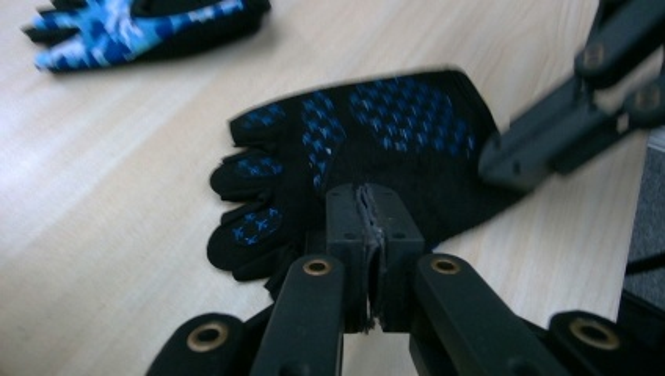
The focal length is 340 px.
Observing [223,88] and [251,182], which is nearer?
[251,182]

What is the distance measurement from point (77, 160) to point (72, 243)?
3.9 centimetres

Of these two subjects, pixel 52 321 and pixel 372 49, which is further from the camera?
pixel 372 49

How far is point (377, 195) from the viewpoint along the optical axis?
9.6 cm

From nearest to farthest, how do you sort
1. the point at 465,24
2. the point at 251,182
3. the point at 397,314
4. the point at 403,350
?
the point at 397,314 < the point at 403,350 < the point at 251,182 < the point at 465,24

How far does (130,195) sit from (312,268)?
0.329ft

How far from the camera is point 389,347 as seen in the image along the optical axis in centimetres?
10.9

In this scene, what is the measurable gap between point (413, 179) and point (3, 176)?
164 millimetres

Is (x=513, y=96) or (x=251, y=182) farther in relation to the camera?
(x=513, y=96)

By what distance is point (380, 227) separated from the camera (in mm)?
80

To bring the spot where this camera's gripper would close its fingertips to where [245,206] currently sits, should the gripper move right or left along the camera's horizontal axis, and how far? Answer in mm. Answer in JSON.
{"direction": "left", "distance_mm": 42}

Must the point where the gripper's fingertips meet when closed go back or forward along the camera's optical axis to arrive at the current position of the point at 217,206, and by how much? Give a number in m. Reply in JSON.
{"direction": "forward", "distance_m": 0.020}

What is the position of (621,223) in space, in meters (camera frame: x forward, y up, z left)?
(0.132, -0.014, -0.113)

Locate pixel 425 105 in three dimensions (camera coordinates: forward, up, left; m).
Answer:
(0.149, 0.036, -0.041)

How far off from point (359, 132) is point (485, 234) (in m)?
0.06

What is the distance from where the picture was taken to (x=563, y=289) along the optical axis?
0.12 meters

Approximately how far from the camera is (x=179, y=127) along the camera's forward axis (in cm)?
15.2

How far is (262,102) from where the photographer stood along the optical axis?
0.16 meters

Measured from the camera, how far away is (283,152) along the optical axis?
0.14 m

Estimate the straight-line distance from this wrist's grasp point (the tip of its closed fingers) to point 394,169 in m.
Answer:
0.02

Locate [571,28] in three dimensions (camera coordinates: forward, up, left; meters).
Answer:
(0.191, 0.090, -0.135)

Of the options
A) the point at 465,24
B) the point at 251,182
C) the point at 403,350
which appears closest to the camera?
the point at 403,350

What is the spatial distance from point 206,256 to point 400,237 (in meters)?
0.08

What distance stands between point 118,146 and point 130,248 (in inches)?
1.95

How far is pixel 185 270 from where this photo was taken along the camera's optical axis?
121mm

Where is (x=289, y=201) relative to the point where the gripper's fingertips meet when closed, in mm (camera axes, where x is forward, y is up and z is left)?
(13, 3, 26)

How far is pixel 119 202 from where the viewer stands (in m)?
0.13
